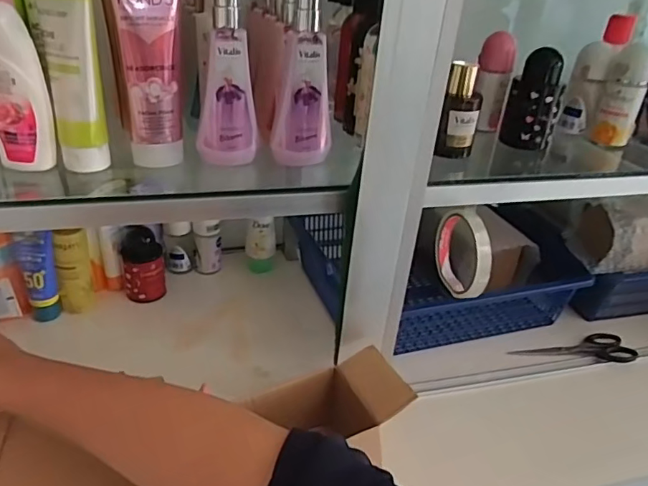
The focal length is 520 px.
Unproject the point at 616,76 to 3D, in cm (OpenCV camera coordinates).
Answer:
(31.8, -18.2, 58.4)

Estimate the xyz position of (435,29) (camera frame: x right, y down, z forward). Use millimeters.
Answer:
(79, -153, 378)

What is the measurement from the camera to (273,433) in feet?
1.085

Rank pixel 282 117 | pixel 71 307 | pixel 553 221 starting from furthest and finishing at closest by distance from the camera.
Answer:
pixel 553 221 > pixel 71 307 > pixel 282 117

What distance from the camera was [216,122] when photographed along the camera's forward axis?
1.519 feet

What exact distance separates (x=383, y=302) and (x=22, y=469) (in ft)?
1.098

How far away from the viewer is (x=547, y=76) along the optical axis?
1.799ft

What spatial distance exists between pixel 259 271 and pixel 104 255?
223mm

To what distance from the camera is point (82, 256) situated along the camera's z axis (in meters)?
0.629

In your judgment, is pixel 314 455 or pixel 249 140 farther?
pixel 249 140

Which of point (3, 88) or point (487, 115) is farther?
point (487, 115)

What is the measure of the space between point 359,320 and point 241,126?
0.210 metres

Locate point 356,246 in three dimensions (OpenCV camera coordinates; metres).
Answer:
(0.028, 0.003, 0.459)

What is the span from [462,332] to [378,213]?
0.326 metres

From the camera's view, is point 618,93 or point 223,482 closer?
point 223,482

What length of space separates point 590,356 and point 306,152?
0.460 meters

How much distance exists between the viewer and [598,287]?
708 millimetres

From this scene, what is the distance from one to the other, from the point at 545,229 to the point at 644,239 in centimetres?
12.0

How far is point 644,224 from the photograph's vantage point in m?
0.655

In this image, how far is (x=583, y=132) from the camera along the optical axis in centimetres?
62.1

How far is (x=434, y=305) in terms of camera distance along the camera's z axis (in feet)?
2.436

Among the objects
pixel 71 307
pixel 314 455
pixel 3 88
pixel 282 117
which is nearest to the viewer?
pixel 314 455

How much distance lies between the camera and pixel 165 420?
340mm
